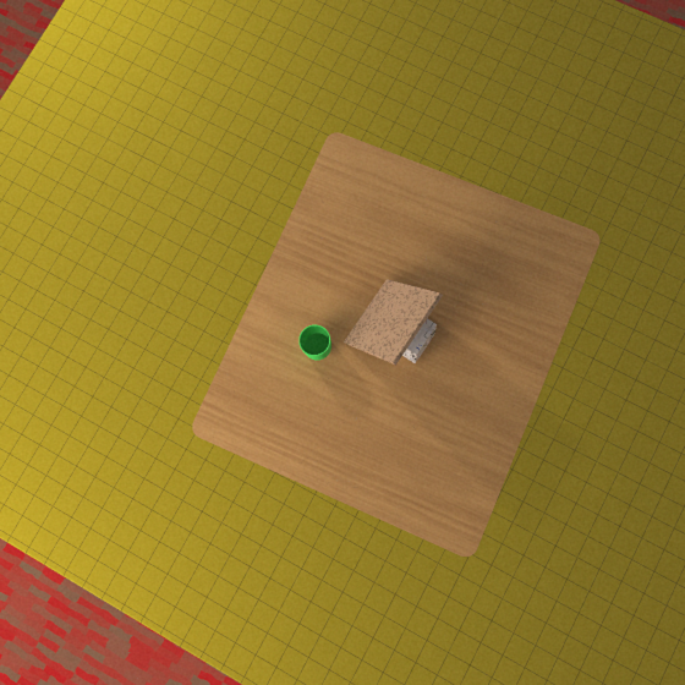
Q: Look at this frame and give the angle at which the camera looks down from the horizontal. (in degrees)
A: 79 deg
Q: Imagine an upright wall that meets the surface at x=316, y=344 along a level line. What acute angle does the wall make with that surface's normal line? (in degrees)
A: 0 deg
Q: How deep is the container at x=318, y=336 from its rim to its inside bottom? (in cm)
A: 3.7 cm
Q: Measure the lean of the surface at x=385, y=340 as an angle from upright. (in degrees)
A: 40 deg
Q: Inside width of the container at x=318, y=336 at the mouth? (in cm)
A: 3.5 cm
